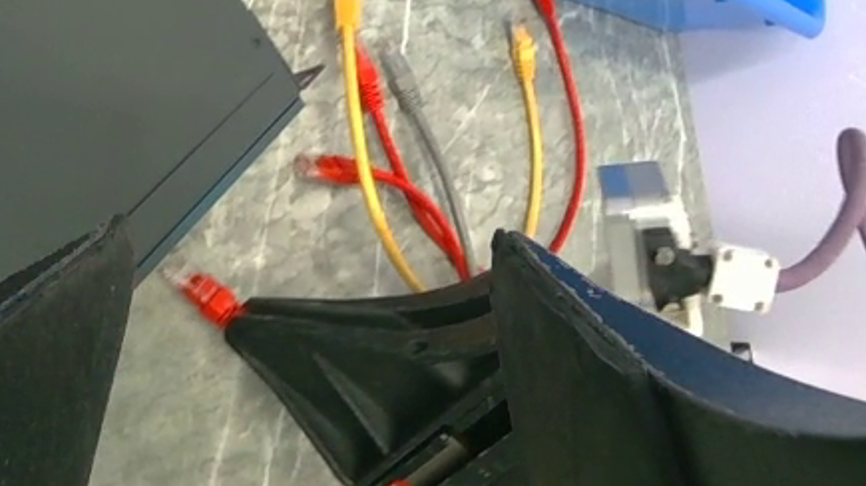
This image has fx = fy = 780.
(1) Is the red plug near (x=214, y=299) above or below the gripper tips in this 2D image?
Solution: below
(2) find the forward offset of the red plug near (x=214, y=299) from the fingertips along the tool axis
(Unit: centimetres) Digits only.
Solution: 7.9
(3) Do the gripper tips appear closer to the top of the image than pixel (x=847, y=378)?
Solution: yes
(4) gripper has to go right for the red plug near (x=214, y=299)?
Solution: no
